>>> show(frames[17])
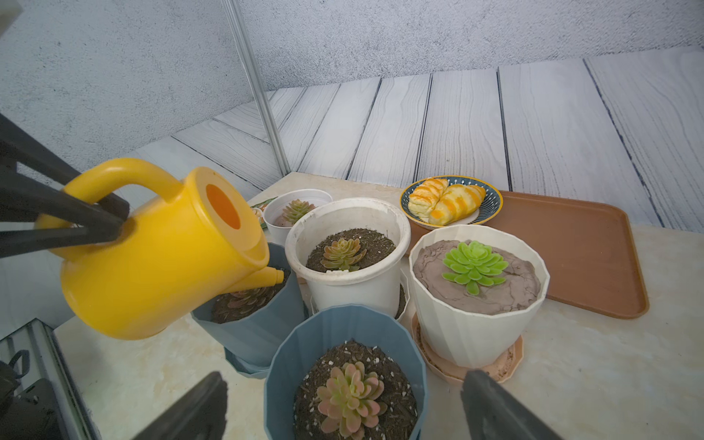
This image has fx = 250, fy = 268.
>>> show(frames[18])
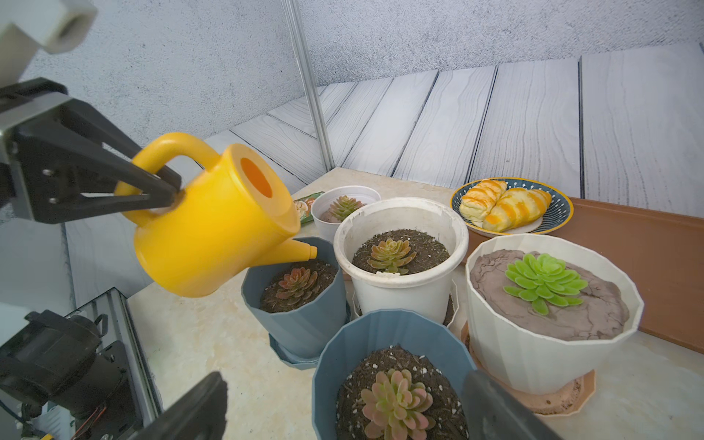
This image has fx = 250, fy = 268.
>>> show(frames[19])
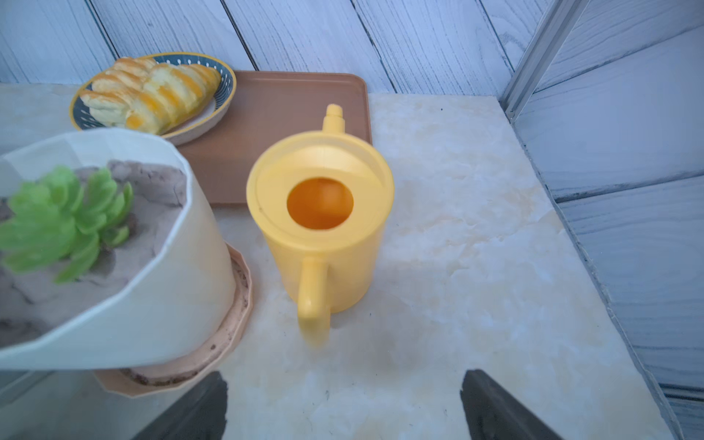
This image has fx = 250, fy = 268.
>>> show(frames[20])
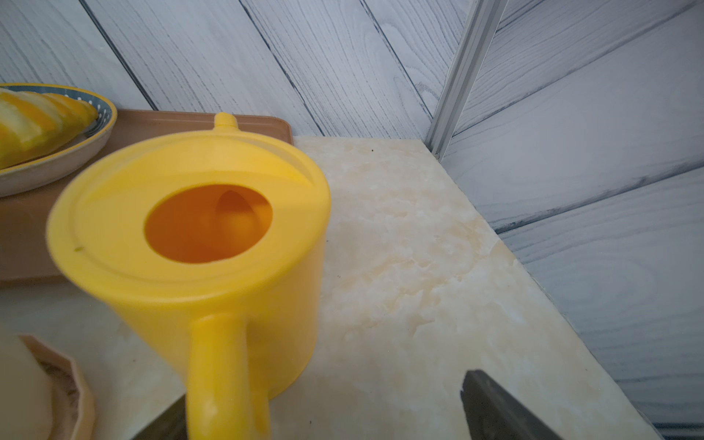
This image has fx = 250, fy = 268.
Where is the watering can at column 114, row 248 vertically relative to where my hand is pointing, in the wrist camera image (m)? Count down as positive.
-0.05

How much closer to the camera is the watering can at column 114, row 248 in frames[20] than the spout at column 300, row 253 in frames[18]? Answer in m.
0.22

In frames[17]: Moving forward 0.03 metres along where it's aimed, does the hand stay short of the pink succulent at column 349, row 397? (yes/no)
yes

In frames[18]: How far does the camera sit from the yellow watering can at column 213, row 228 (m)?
0.20

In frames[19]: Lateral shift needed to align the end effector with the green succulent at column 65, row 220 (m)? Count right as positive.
-0.14

